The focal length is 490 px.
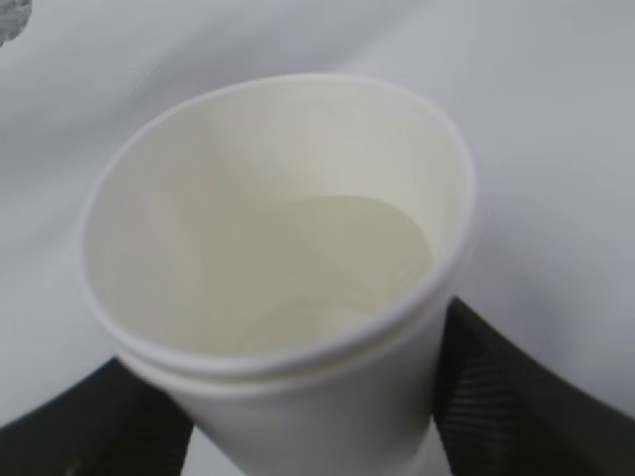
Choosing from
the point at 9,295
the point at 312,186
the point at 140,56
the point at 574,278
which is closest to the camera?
the point at 312,186

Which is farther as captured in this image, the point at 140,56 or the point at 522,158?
the point at 140,56

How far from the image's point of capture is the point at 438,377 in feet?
0.356

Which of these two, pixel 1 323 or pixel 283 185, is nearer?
pixel 283 185

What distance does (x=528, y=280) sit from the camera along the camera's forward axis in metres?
0.182

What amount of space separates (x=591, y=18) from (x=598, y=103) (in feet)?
0.230

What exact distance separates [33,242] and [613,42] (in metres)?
0.328

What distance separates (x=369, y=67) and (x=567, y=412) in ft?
0.828

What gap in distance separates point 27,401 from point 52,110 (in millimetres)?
241

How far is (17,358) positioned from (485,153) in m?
0.236

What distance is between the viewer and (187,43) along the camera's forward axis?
379mm

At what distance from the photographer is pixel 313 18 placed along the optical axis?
34.9 cm

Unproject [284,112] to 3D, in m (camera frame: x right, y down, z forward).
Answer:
(-0.008, -0.025, 0.112)

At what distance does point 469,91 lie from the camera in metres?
0.256

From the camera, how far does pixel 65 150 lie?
1.080 feet

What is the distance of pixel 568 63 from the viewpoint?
0.815 ft

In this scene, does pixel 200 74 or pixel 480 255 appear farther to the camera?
pixel 200 74

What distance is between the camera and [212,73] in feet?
1.117

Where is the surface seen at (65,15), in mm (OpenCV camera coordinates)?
(-254, -205, 492)

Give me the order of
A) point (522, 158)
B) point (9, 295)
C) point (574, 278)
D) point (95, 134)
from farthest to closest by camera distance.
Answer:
point (95, 134)
point (9, 295)
point (522, 158)
point (574, 278)

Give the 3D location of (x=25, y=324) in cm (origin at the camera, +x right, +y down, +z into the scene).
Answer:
(-14.3, 5.1, 23.8)

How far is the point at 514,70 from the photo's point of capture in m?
0.256
